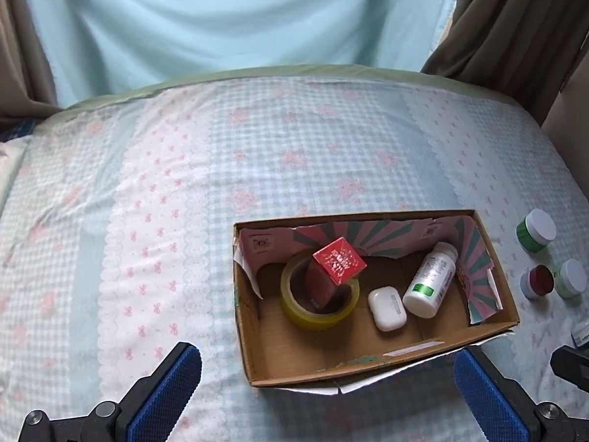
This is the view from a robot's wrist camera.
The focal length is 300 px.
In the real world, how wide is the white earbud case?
43 mm
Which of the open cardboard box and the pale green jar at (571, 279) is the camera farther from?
the pale green jar
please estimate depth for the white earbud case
382 mm
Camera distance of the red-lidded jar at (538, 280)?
416 mm
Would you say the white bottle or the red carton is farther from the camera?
the white bottle
